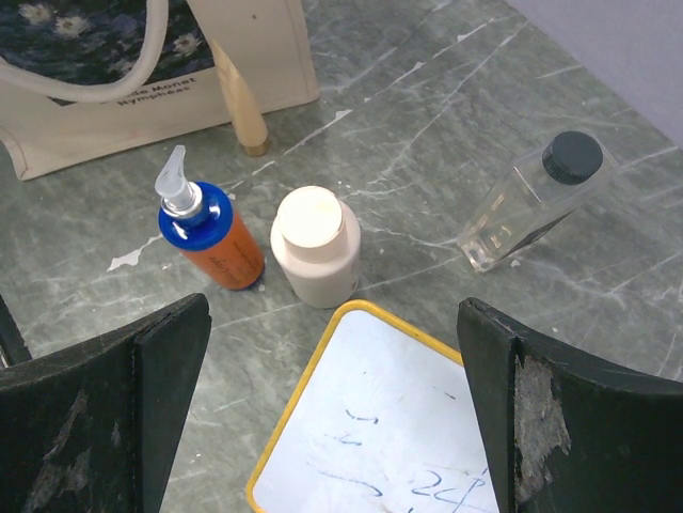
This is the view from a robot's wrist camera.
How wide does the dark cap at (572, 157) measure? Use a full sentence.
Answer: Side to side, the width of the dark cap at (572, 157) is about 3.8 cm.
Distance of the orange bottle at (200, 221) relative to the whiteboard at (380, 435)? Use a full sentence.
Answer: In the real scene, the whiteboard at (380, 435) and the orange bottle at (200, 221) are separated by 20.1 cm, point to point.
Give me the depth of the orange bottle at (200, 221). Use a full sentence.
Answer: The orange bottle at (200, 221) appears at a camera distance of 30.2 cm.
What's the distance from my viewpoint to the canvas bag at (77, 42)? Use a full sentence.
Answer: The range from the camera to the canvas bag at (77, 42) is 34.9 cm.
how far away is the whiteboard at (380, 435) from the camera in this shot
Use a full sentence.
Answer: The depth of the whiteboard at (380, 435) is 30.0 cm.
